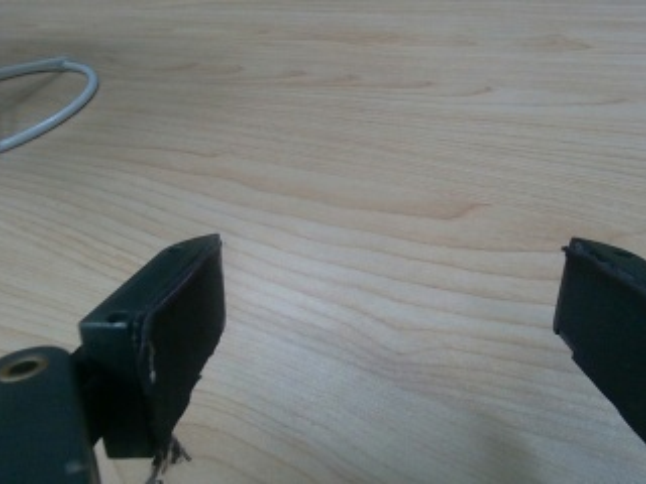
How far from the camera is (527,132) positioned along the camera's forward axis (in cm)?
20.3

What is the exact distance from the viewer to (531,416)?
0.375 feet

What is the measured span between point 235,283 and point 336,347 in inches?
1.93

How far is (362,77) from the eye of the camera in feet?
0.879

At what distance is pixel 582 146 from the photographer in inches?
7.47

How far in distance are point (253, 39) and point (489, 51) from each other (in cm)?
17.9

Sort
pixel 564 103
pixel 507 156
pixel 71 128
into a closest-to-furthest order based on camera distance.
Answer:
1. pixel 507 156
2. pixel 564 103
3. pixel 71 128

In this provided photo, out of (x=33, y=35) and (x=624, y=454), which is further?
(x=33, y=35)

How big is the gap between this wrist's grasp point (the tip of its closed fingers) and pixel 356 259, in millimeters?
53

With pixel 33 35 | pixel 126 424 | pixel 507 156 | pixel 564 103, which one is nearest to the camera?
pixel 126 424

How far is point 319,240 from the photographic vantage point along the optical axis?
17.5 cm

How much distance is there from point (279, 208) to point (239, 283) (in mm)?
42

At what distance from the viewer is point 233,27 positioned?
370mm

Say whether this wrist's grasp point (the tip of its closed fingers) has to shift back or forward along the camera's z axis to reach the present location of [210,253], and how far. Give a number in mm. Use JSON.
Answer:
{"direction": "back", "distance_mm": 20}

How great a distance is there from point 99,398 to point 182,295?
2.0 centimetres

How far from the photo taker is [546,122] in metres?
0.207

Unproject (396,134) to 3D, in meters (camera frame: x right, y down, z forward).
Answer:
(0.037, -0.054, 0.219)

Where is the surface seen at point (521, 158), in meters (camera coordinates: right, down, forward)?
(0.089, -0.037, 0.190)

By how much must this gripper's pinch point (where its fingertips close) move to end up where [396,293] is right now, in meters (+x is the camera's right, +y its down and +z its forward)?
(0.011, 0.011, 0.039)

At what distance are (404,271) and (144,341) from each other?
0.107m

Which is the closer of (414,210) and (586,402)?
(586,402)

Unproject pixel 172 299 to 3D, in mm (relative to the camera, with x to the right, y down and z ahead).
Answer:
(-25, 10, 74)

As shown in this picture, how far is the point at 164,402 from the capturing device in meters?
0.072

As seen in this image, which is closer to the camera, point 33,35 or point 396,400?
point 396,400

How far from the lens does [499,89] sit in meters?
0.234

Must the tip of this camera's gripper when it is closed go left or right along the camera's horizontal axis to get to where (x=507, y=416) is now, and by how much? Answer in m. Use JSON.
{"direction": "right", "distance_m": 0.035}

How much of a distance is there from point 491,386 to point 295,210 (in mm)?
105
